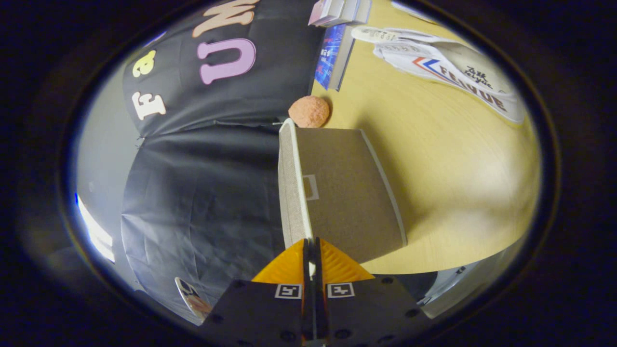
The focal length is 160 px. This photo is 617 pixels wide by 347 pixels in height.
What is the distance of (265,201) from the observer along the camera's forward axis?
65.2cm

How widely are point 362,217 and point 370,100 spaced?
0.846 feet

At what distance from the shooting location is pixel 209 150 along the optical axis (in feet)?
2.359

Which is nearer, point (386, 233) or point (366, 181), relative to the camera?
point (386, 233)

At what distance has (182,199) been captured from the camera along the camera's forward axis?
0.557 meters

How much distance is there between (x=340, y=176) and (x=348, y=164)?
0.029 metres

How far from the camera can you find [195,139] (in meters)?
0.719

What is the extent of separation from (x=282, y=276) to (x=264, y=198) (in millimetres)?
609

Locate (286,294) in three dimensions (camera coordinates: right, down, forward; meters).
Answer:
(-0.013, 0.064, 0.056)

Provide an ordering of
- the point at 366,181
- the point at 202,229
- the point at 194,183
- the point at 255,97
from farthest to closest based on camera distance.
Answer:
1. the point at 255,97
2. the point at 194,183
3. the point at 202,229
4. the point at 366,181

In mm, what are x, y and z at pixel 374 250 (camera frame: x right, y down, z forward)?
(78, 102, 168)

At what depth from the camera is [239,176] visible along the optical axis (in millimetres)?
675

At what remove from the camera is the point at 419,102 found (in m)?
0.158

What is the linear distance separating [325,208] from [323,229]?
0.091 feet

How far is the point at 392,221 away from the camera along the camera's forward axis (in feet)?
0.636

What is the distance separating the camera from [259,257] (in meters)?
0.542

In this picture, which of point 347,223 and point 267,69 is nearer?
point 347,223
